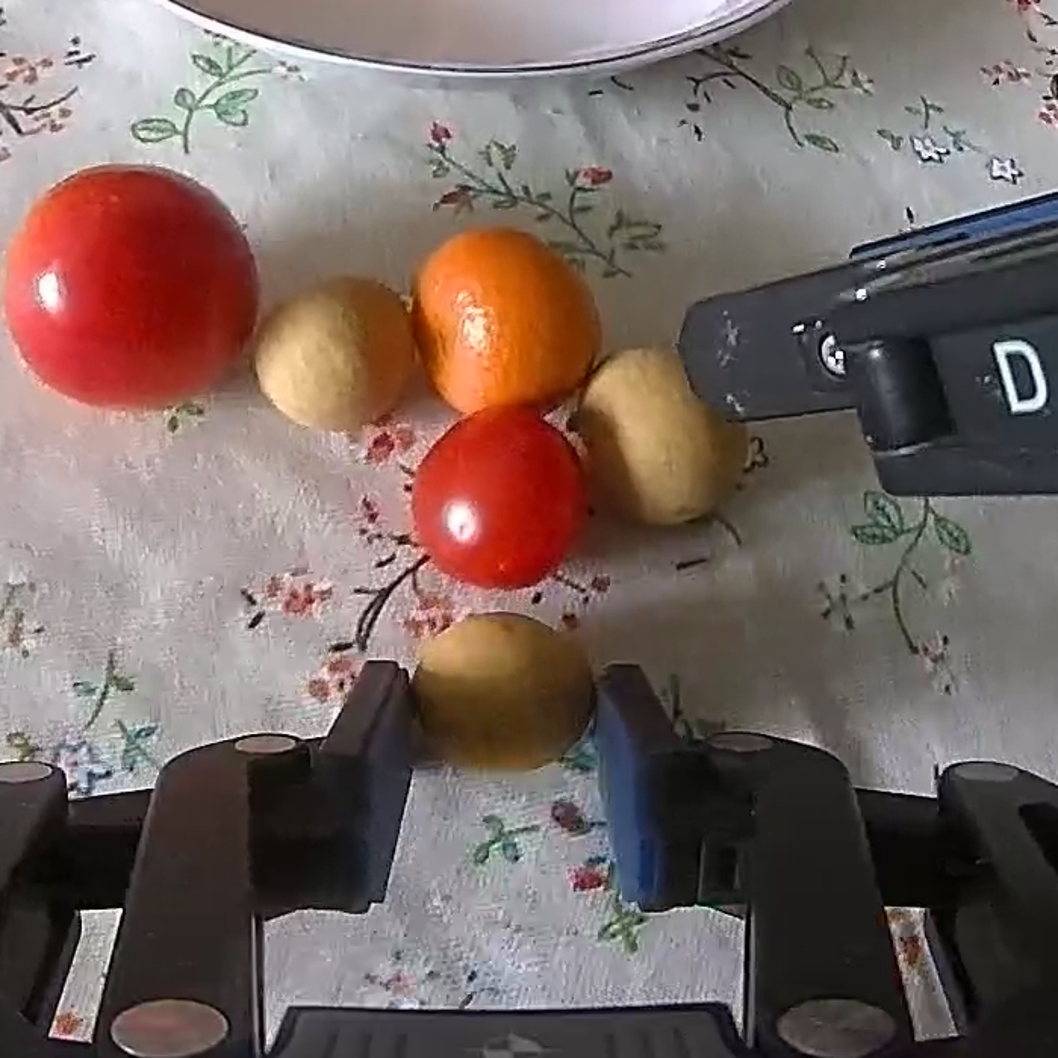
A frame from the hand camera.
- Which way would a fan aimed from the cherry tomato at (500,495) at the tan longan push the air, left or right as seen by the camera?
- left
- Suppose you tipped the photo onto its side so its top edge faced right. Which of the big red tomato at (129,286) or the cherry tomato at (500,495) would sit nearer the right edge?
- the big red tomato
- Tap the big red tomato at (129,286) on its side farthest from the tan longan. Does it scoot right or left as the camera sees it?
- right
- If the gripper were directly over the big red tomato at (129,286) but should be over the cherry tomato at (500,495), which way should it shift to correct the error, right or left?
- right
